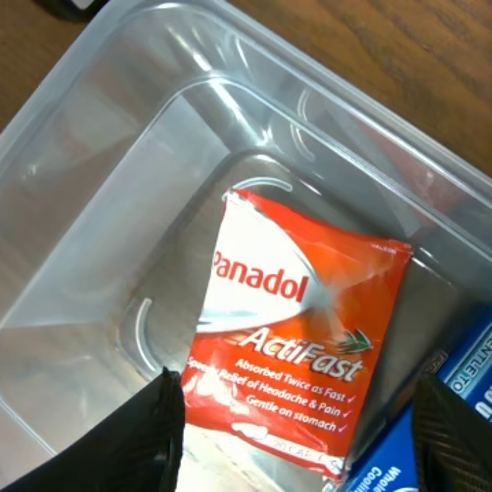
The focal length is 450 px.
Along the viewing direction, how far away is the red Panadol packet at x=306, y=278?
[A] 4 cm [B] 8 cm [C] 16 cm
C

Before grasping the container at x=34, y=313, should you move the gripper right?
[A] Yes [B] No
B

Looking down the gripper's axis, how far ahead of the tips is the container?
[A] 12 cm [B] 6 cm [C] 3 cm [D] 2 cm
B

